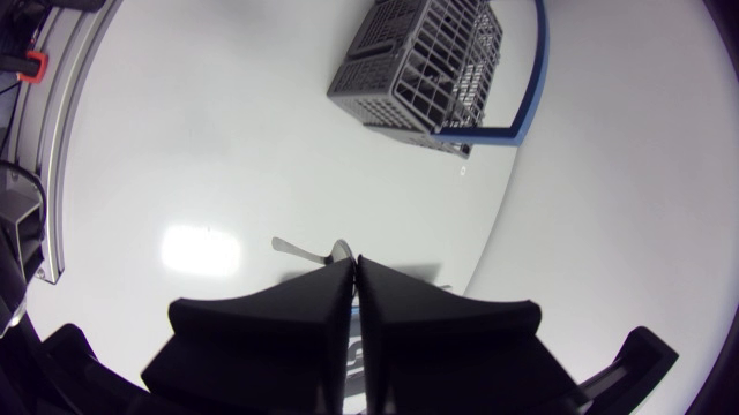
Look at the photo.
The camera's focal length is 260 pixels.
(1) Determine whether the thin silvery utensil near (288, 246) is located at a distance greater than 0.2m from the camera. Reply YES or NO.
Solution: YES
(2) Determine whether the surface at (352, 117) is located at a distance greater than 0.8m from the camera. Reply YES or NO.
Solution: NO
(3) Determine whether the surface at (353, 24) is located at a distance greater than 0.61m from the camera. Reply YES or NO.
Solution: NO
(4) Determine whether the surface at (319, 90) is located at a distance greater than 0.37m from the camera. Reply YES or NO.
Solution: NO
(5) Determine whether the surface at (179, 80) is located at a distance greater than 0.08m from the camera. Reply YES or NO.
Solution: YES
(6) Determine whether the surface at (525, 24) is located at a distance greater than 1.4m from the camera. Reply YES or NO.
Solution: NO
